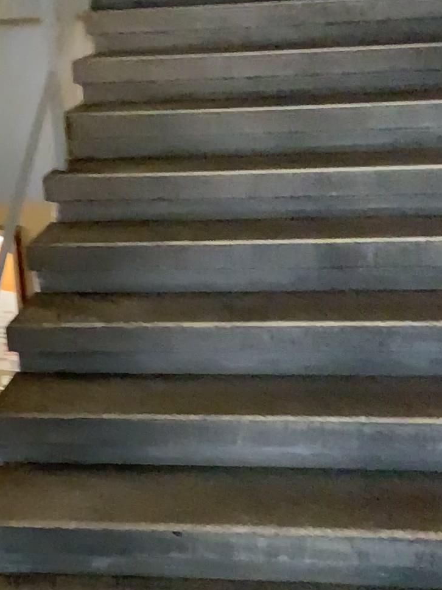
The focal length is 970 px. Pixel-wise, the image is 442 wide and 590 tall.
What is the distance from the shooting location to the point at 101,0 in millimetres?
4007

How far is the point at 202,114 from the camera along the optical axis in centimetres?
349

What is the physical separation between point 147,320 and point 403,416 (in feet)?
2.62

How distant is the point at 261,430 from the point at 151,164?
121 cm

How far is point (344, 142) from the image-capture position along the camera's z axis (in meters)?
3.38

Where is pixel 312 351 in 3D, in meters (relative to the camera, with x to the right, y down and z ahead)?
(0.26, 0.16, 2.75)

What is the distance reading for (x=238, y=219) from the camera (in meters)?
3.17

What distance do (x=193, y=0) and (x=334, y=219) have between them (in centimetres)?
135

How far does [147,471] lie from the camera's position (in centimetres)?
257

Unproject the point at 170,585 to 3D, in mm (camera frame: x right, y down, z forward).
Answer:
(-124, 714, 2368)

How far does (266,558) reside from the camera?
2.33 m

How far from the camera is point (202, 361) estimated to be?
2766 millimetres

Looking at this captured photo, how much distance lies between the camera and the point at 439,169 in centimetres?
327

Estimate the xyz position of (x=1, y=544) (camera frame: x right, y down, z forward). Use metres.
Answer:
(-0.55, 0.63, 2.40)

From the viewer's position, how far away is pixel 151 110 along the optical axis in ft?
11.5
